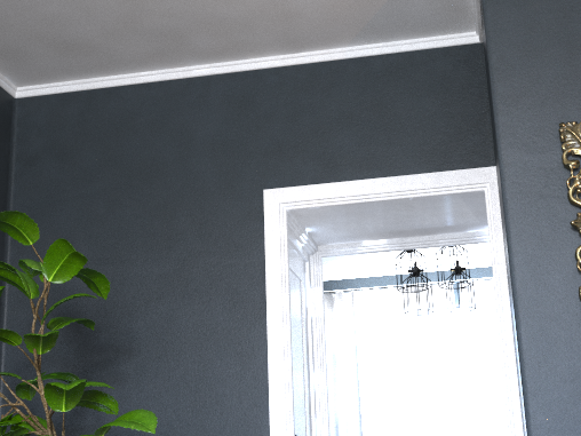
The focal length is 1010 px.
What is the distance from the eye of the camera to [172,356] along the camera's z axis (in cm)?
491

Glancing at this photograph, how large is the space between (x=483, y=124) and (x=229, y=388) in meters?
1.76

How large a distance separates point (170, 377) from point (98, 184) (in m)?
1.08

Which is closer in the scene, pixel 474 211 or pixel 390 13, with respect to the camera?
pixel 390 13

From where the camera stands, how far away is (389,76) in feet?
16.6

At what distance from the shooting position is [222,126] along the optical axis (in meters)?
5.19

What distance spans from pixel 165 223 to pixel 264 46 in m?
1.02

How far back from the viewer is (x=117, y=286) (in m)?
5.07

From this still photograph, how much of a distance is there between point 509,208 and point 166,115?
7.43ft

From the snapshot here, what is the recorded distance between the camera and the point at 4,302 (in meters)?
5.17

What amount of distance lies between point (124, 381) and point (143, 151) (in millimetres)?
1174

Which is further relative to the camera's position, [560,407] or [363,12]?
[363,12]

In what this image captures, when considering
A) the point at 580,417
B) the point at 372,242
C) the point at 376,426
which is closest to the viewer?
the point at 580,417

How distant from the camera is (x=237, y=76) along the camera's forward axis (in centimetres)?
526

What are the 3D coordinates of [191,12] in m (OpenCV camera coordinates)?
(-0.46, -0.96, 4.75)

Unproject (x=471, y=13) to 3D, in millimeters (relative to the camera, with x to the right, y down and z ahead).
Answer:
(873, -986, 4832)

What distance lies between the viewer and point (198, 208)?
510 centimetres

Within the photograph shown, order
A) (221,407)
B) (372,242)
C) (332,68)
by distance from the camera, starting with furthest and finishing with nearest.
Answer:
(372,242), (332,68), (221,407)

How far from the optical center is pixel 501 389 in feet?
29.4

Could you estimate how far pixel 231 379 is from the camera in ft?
15.8

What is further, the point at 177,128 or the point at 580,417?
the point at 177,128

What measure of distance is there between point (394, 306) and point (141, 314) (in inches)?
184

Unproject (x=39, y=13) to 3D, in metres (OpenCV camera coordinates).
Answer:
(-1.16, -0.95, 4.72)
